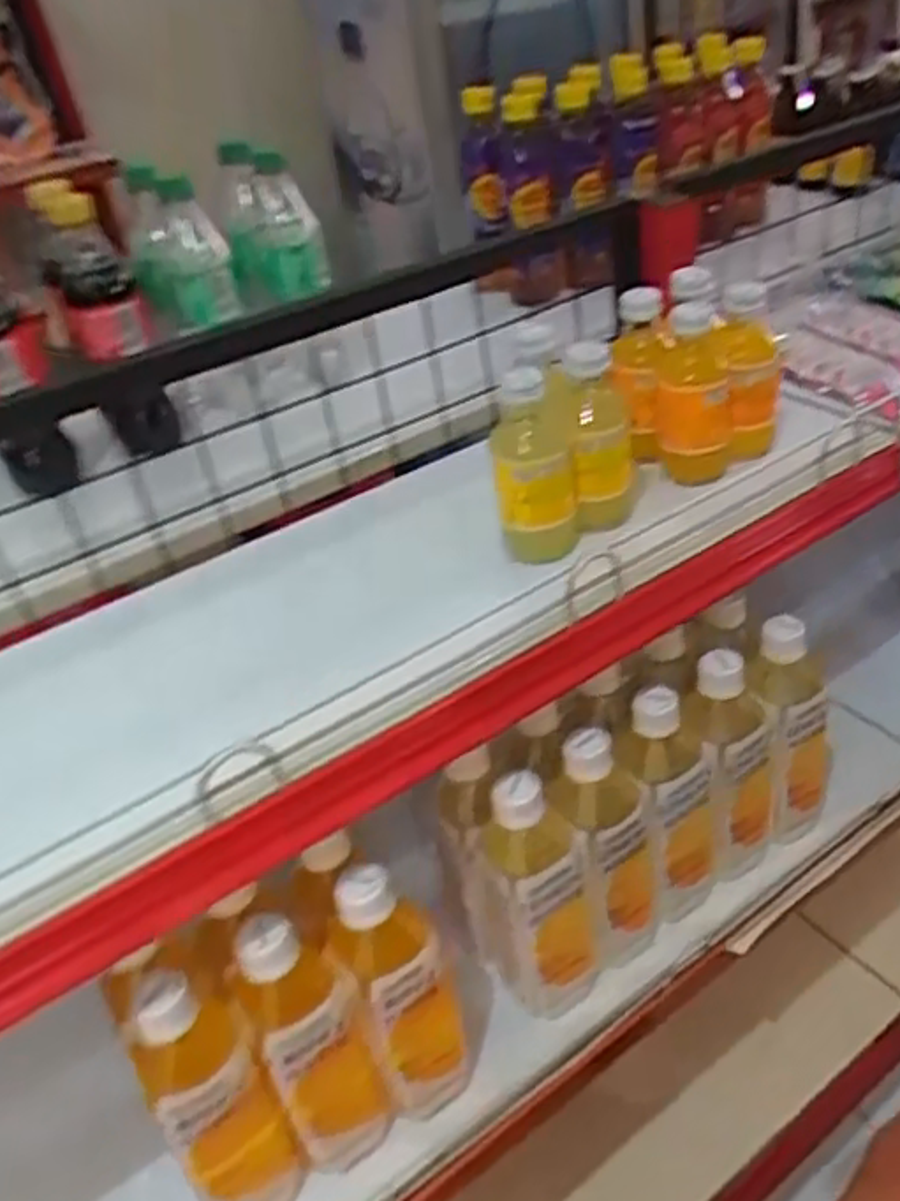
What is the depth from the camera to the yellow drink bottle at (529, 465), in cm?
66.3
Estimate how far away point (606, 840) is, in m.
0.676
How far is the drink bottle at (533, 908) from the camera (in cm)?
68.4
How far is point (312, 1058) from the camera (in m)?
0.585
